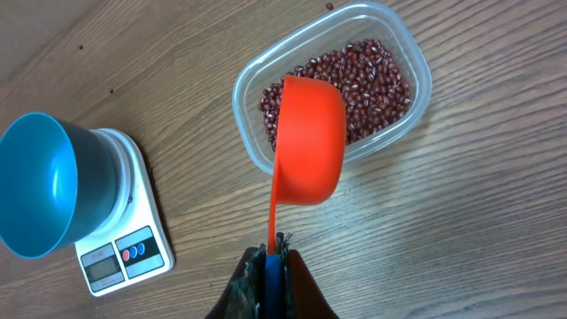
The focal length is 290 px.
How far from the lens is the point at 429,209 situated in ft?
0.87

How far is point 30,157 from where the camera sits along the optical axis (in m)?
0.38

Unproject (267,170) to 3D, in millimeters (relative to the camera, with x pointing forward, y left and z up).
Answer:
(248, 11, -11)

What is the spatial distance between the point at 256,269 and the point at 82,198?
305mm

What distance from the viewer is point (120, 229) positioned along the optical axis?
379 mm

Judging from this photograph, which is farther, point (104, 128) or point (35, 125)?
point (104, 128)

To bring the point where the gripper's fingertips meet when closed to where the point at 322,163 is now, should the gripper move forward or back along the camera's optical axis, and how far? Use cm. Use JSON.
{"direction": "forward", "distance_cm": 2.1}

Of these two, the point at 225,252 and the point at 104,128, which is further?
the point at 104,128

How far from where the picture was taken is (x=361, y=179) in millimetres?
290

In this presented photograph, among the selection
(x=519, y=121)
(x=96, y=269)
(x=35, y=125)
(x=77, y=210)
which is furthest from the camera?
(x=96, y=269)

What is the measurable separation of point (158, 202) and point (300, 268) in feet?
1.17

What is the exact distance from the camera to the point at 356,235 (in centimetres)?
28.8

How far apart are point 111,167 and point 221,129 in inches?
5.58

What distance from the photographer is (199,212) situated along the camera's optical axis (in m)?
0.36

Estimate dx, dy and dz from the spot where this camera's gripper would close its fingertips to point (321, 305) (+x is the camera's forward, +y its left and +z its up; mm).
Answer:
(-35, -9, 4)

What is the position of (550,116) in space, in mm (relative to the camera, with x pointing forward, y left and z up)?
(236, -223, 35)

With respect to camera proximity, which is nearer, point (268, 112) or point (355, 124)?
point (355, 124)

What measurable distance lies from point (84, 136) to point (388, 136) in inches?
12.94

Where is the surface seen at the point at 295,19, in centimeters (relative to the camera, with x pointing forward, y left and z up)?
(32.9, -1.7, 16.0)

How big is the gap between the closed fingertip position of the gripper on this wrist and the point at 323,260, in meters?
0.22

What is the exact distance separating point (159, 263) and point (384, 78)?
33.6 centimetres

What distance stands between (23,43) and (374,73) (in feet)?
1.95

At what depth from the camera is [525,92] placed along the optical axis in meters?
0.24

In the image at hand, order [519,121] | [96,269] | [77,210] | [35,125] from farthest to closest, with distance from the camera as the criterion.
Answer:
[96,269] → [35,125] → [77,210] → [519,121]

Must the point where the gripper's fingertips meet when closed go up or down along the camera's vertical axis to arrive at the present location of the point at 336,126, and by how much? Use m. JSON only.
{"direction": "up", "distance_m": 0.048}

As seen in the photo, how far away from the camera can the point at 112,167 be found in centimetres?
35.0

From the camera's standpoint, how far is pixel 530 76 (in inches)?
9.57
